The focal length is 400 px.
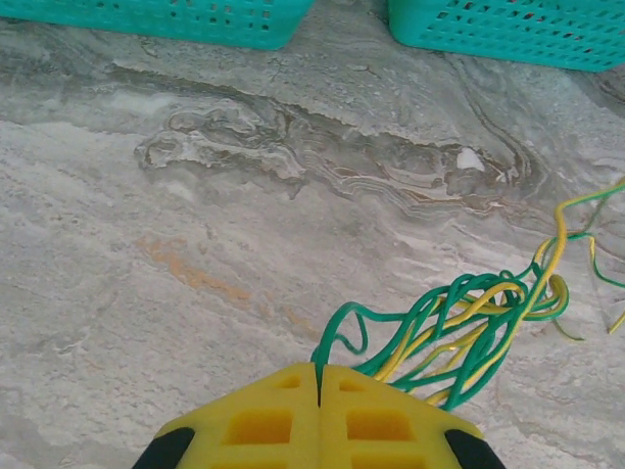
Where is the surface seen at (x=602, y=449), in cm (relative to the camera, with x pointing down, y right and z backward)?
(13.5, 18.3, -24.9)

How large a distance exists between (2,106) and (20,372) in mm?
154

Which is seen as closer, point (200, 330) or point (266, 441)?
point (266, 441)

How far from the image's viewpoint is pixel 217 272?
23.4 centimetres

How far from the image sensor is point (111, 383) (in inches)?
8.18

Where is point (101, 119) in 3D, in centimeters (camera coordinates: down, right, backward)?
(-7.1, -13.0, -24.5)

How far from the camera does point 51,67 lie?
0.248m

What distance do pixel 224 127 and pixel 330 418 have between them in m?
0.226

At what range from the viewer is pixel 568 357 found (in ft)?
0.860

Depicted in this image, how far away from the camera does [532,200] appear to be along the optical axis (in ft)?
0.954

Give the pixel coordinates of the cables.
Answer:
(462,329)

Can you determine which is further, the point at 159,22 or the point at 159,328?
the point at 159,22

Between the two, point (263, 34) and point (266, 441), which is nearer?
point (266, 441)

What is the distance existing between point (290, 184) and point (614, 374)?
0.823 feet

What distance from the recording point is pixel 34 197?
225mm

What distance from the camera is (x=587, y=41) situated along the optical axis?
283 millimetres

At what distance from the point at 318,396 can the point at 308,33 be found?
282mm

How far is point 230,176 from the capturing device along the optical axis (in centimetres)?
25.1
